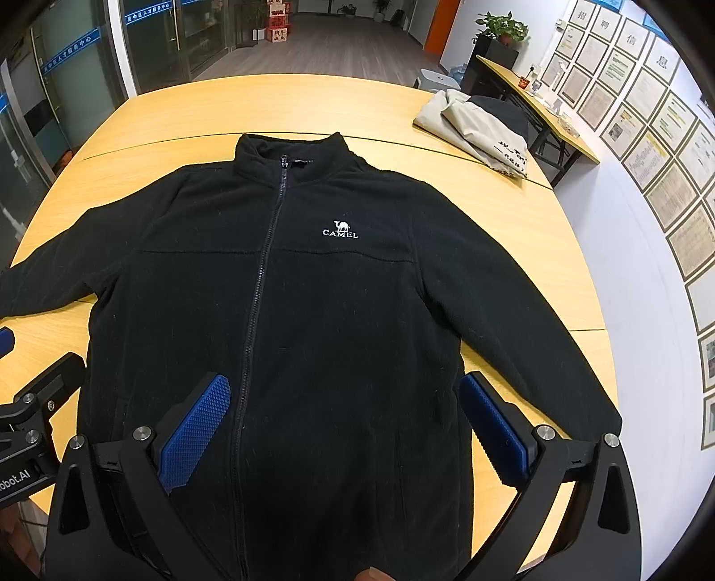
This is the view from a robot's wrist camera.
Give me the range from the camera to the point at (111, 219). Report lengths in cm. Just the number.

34.8

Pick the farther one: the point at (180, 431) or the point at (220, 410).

point at (220, 410)

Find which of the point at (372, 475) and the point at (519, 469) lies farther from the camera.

point at (372, 475)

